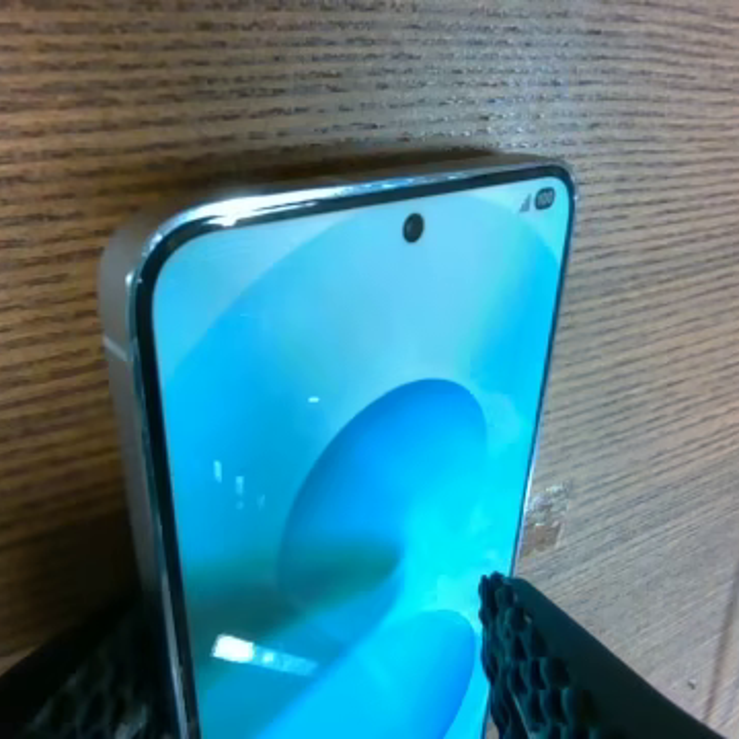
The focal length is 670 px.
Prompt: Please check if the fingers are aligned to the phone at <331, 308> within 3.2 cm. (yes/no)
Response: no

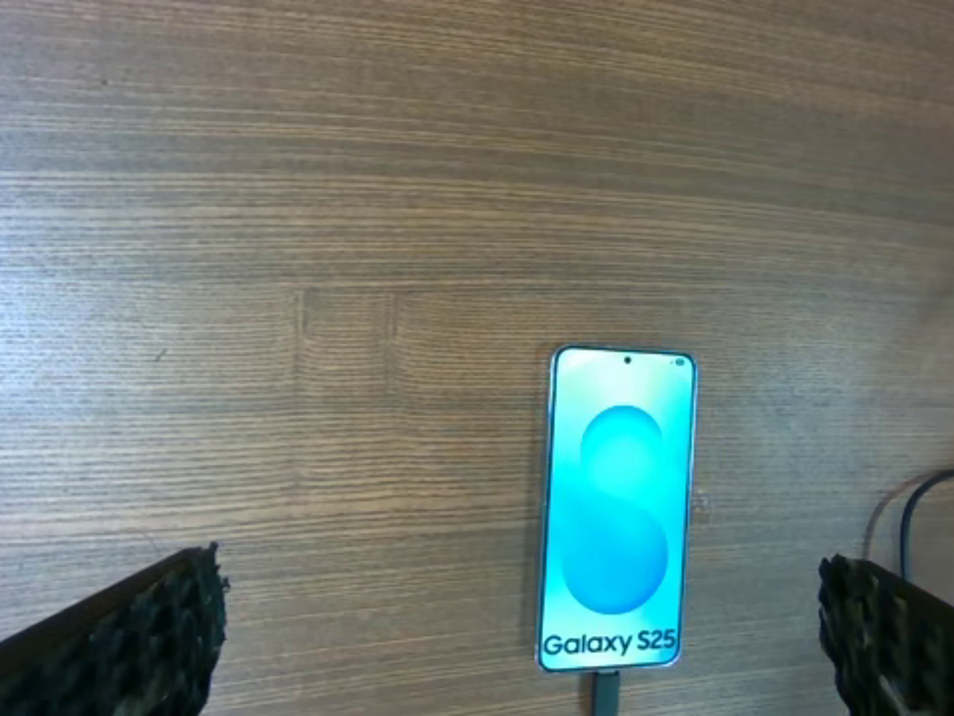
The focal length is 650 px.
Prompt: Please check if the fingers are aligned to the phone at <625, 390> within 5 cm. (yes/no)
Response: no

